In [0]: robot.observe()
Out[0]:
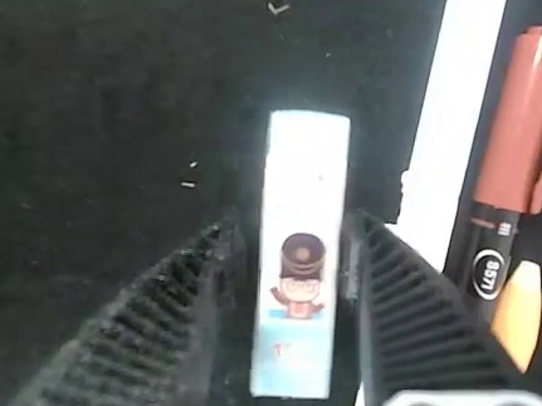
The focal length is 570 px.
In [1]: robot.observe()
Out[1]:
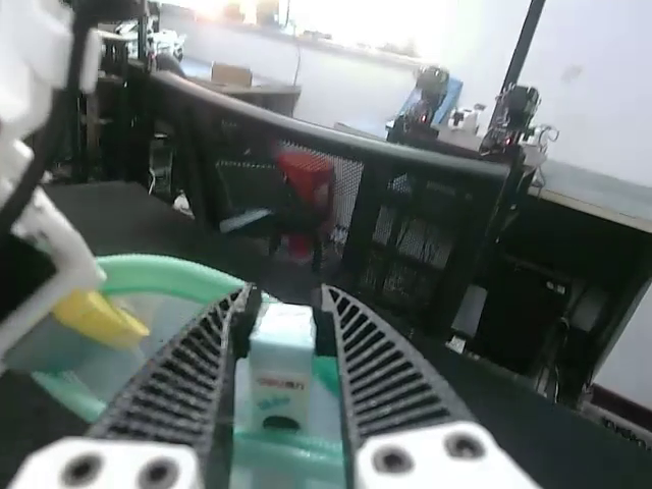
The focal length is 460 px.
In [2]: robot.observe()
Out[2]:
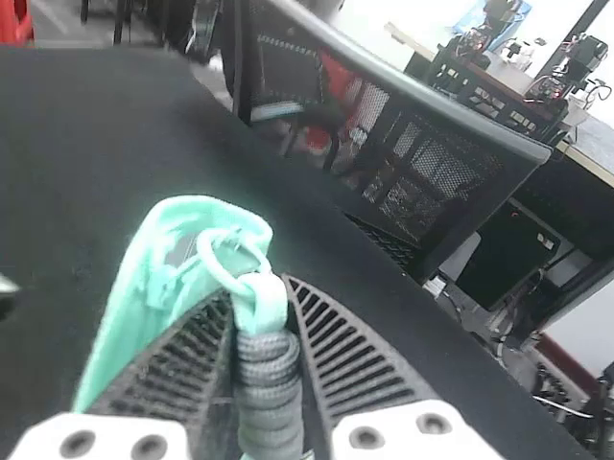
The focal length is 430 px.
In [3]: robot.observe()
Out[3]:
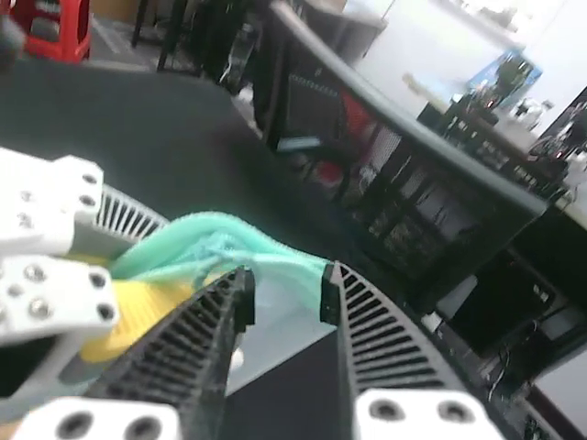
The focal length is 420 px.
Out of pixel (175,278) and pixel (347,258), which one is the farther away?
pixel (347,258)
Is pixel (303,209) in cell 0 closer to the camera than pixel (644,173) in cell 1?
yes
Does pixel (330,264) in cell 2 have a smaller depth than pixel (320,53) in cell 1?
yes
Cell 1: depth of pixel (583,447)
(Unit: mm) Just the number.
390
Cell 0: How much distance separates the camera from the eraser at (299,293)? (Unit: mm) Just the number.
119
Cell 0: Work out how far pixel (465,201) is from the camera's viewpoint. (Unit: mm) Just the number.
135
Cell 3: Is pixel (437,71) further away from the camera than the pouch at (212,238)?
yes
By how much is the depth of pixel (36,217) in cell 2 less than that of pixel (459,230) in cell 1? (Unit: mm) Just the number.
221
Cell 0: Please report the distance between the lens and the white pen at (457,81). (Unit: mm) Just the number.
125
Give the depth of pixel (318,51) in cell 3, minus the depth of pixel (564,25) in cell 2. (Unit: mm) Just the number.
-973
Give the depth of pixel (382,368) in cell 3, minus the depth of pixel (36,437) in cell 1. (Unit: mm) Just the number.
-220
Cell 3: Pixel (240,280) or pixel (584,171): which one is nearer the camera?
pixel (240,280)
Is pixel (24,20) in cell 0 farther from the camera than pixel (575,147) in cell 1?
no
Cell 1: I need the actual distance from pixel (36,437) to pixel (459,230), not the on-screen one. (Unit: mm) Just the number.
501
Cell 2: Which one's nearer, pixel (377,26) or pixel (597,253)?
pixel (597,253)
